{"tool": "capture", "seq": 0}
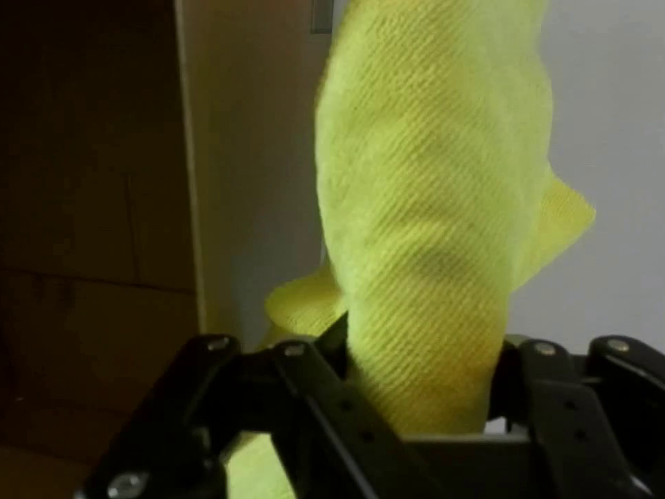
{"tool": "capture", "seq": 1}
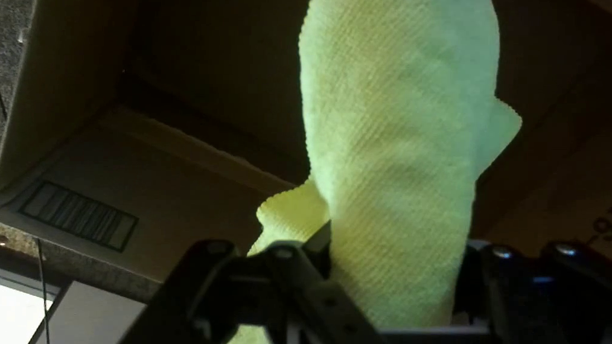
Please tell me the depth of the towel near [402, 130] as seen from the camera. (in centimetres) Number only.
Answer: 13.9
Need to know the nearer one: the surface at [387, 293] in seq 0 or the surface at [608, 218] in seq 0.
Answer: surface at [387, 293] in seq 0
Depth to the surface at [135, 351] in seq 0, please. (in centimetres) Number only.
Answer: 53.0
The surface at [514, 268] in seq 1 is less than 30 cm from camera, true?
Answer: Yes
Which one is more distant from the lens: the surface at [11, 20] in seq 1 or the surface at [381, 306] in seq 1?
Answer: surface at [11, 20] in seq 1
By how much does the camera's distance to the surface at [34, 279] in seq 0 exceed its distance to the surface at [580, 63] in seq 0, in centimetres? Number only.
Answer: 14.5
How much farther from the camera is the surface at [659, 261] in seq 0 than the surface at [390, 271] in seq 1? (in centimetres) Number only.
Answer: 28.0
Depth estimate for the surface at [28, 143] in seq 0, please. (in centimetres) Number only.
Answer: 45.3
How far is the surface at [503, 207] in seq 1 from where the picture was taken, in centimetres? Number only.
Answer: 52.5
